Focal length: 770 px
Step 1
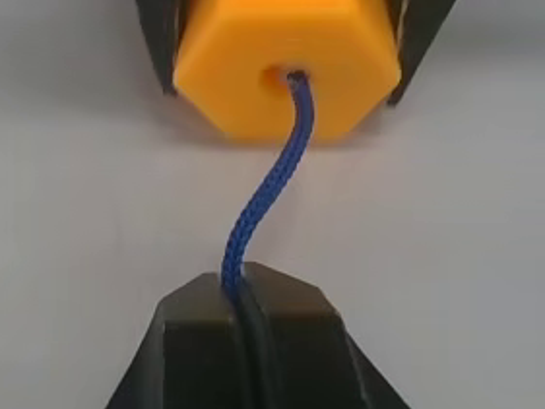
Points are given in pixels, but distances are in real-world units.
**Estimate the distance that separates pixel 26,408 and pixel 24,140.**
I'd say 4.6 centimeters.

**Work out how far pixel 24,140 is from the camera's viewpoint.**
12.0 centimeters.

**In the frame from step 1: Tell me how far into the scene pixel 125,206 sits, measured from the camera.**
Looks like 11.4 centimeters.

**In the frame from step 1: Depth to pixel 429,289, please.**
Somewhere near 11.1 centimeters.

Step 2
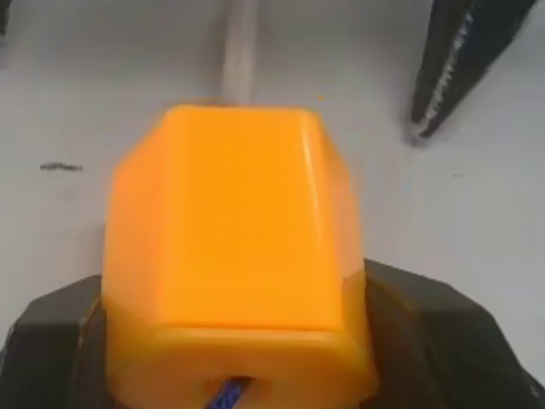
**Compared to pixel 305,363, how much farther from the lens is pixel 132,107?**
Close to 4.2 centimeters.

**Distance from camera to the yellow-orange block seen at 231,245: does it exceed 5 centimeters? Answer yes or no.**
yes

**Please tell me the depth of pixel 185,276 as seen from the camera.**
Estimated at 7.8 centimeters.

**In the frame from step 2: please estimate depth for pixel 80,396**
I'd estimate 6.7 centimeters.

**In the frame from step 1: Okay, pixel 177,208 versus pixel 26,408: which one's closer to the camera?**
Should be pixel 26,408.

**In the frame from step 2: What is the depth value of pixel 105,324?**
8.3 centimeters.

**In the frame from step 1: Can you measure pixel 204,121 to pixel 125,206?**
Just about 2.0 centimeters.

